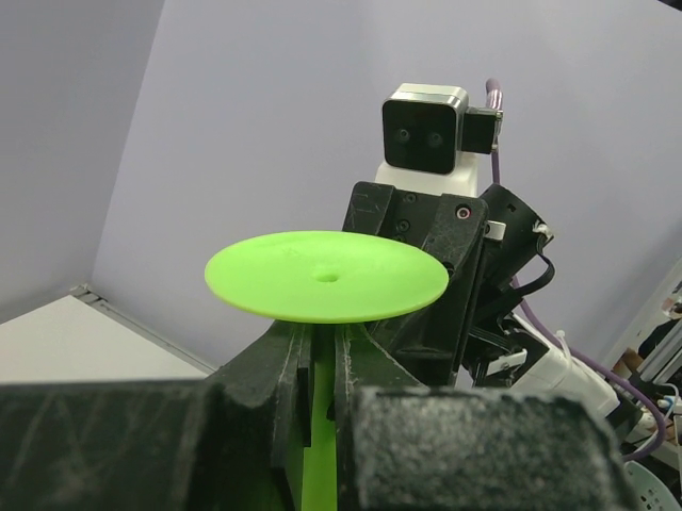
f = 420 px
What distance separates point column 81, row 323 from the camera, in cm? 80.5cm
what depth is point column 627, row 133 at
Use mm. 669mm
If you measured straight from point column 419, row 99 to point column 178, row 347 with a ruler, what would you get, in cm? 87.0cm
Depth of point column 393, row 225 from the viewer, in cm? 21.6cm
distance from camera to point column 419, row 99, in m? 0.211m
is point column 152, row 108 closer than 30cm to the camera No
